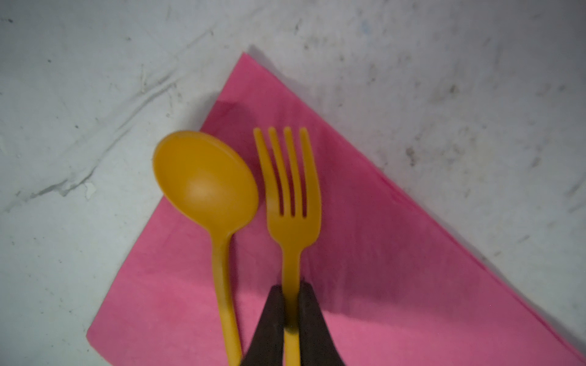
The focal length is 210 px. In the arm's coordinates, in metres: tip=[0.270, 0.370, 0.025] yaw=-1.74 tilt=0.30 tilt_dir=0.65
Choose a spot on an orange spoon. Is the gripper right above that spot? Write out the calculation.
Orange spoon: pixel (206, 181)
Where the gripper would land: (288, 288)
Error right in the image ≈ -0.029 m
Error up in the image ≈ 0.051 m
Image right, in the arm's axes = (cos(yaw), sin(yaw)) = (cos(-1.74), sin(-1.74)) = (-0.168, -0.986)
Image up, in the arm's axes = (-sin(yaw), cos(yaw)) = (0.986, -0.168)
Move = error right × image right + error up × image up = -0.029 × (-0.168, -0.986) + 0.051 × (0.986, -0.168) = (0.055, 0.020) m
Goal = tip + move = (0.270, 0.370) + (0.055, 0.020) = (0.325, 0.390) m
Distance to move = √(0.055² + 0.020²) = 0.059 m
Lined up (within 0.02 m)? 0.059 ≥ 0.02, so no
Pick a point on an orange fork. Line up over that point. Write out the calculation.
Orange fork: pixel (293, 222)
Where the gripper would land: (288, 288)
Error right in the image ≈ 0.003 m
Error up in the image ≈ 0.036 m
Image right, in the arm's axes = (cos(yaw), sin(yaw)) = (cos(-1.74), sin(-1.74)) = (-0.168, -0.986)
Image up, in the arm's axes = (-sin(yaw), cos(yaw)) = (0.986, -0.168)
Move = error right × image right + error up × image up = 0.003 × (-0.168, -0.986) + 0.036 × (0.986, -0.168) = (0.035, -0.009) m
Goal = tip + move = (0.270, 0.370) + (0.035, -0.009) = (0.305, 0.361) m
Distance to move = √(0.035² + (-0.009)²) = 0.036 m
Lined up before moving (within 0.02 m)? 0.036 ≥ 0.02, so no
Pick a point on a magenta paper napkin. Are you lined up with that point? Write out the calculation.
Magenta paper napkin: pixel (396, 253)
Where the gripper would land: (288, 288)
Error right in the image ≈ 0.044 m
Error up in the image ≈ 0.024 m
Image right, in the arm's axes = (cos(yaw), sin(yaw)) = (cos(-1.74), sin(-1.74)) = (-0.168, -0.986)
Image up, in the arm's axes = (-sin(yaw), cos(yaw)) = (0.986, -0.168)
Move = error right × image right + error up × image up = 0.044 × (-0.168, -0.986) + 0.024 × (0.986, -0.168) = (0.016, -0.047) m
Goal = tip + move = (0.270, 0.370) + (0.016, -0.047) = (0.286, 0.323) m
Distance to move = √(0.016² + (-0.047)²) = 0.050 m
Lined up (within 0.02 m)? 0.050 ≥ 0.02, so no
